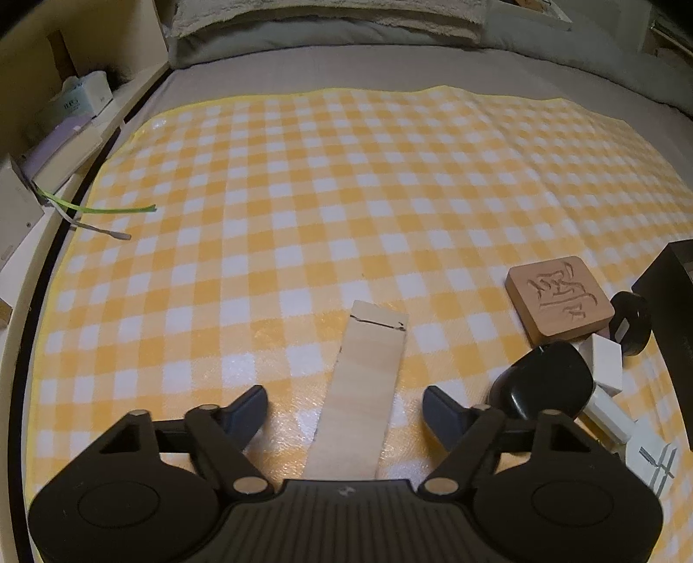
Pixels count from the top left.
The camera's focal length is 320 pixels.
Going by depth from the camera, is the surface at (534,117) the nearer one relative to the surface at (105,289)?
no
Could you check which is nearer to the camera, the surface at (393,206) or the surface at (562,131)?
the surface at (393,206)
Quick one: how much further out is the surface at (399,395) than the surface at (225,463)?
roughly 4.2 inches
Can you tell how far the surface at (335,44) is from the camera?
roughly 21.0 inches
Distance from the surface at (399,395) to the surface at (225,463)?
roughly 4.8 inches
